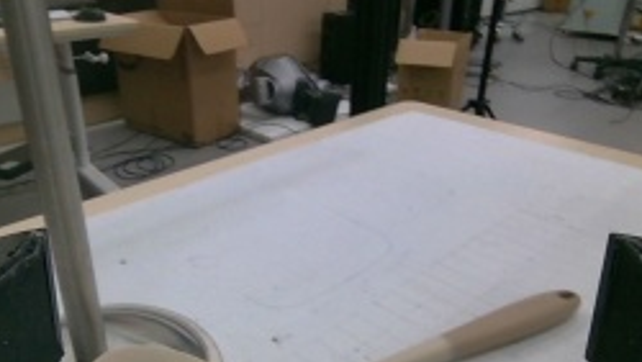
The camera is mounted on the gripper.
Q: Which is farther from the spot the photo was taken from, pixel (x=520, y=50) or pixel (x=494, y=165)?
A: pixel (x=520, y=50)
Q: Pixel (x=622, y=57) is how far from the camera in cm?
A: 388.8
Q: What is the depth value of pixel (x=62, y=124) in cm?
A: 24.2
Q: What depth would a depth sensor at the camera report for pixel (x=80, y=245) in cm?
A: 26.8
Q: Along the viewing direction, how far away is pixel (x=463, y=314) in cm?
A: 38.8
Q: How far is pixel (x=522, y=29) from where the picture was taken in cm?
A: 486.6
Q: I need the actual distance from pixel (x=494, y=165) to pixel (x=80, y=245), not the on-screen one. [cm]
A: 48.8
